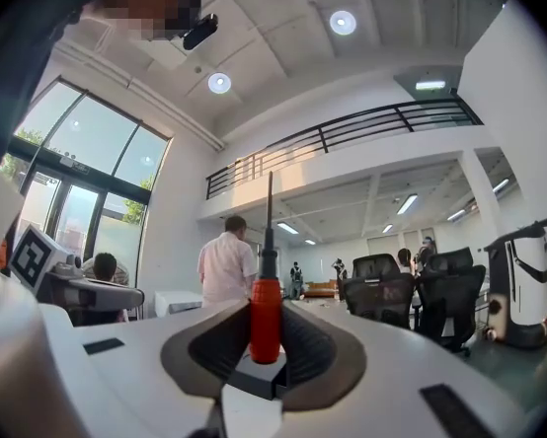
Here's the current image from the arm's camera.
What's the range from the camera to the screwdriver at column 267, row 308? Roughly is fine.
0.1 metres.
Depth-wise, the spot at pixel column 144, row 184 or the spot at pixel column 190, row 122: which comes first?
a) the spot at pixel column 144, row 184
b) the spot at pixel column 190, row 122
a)
Report the depth value at the spot at pixel column 391, row 129.
a) 2.0 metres
b) 2.9 metres
a)
How far from the spot at pixel column 190, row 122 is the spot at pixel column 144, row 184?
a) 2.3 metres
b) 3.4 metres
a)
